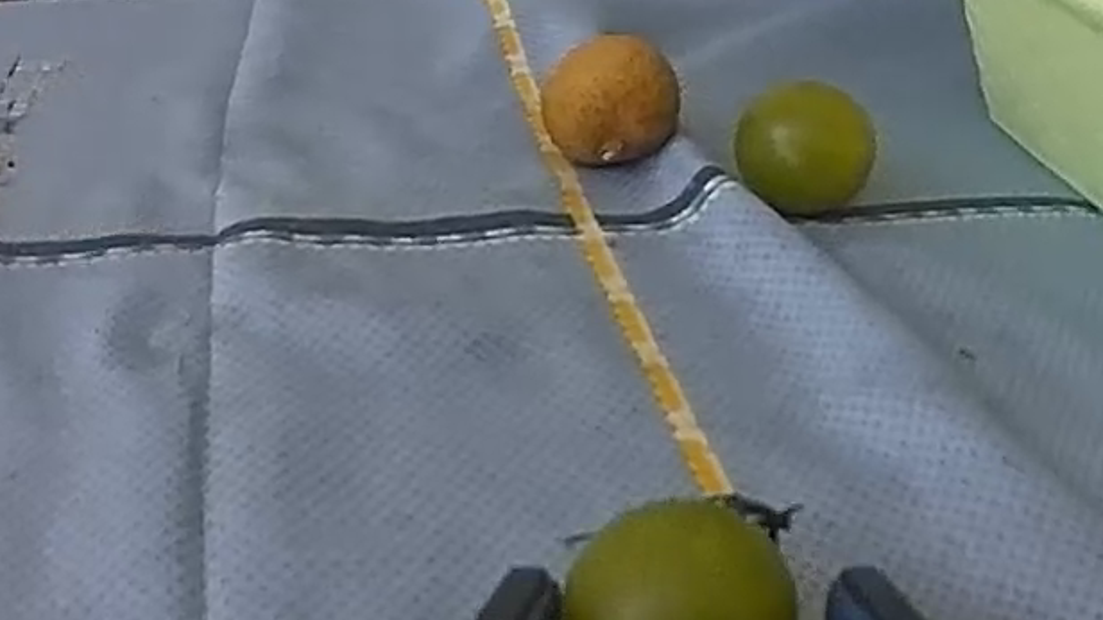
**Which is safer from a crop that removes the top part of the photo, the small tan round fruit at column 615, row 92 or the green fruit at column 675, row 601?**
The green fruit

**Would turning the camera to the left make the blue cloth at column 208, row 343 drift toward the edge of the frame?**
No

